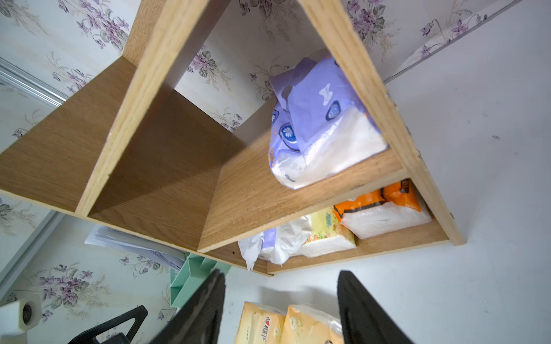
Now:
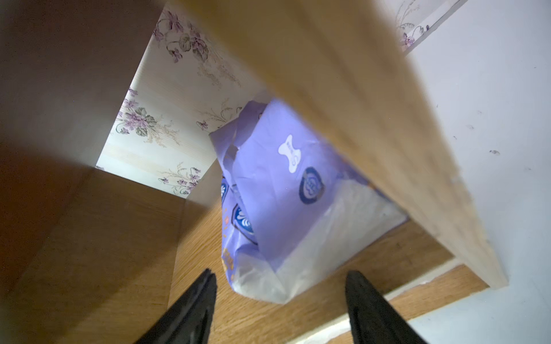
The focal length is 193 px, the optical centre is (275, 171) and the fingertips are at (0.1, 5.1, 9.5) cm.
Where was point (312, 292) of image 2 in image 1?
[318, 187]
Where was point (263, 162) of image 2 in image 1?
[307, 97]
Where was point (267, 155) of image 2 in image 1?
[311, 93]
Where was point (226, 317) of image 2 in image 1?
[257, 203]
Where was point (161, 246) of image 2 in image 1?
[212, 160]
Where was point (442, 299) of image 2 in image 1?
[411, 242]
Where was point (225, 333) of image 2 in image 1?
[255, 211]
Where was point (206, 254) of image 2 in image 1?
[247, 169]
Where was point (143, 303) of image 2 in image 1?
[197, 191]
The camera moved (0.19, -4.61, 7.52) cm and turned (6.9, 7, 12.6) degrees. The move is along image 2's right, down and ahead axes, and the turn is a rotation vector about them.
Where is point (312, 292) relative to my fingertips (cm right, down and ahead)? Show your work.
Match in image 1: (318, 187)
Lens distortion: small, but non-square pixels can throw off triangulation
Estimated depth ~ 10.9 cm
Right of the camera ~ 2.0 cm
Down from the camera ~ 6.4 cm
From the fingertips = (right, down, depth) - fingertips = (2.0, 6.4, 10.9) - (0.1, 5.1, 9.5) = (1.9, 1.3, 1.4) cm
Would the fingertips close on that exact spot? no
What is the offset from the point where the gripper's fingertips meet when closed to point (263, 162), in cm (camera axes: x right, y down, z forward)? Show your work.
Match in image 1: (307, 97)
Lens distortion: small, but non-square pixels can throw off triangulation
Estimated depth ~ 11.9 cm
Right of the camera = (x - centre x) * depth / focal length = (263 - 275) * 11.9 / 193 = -0.7 cm
Down from the camera = (y - centre y) * depth / focal length = (162 - 171) * 11.9 / 193 = -0.6 cm
From the fingertips = (right, down, depth) - fingertips = (-0.7, -0.6, 11.9) - (0.1, 5.1, 9.5) = (-0.8, -5.7, 2.4) cm
Would the fingertips close on that exact spot? no
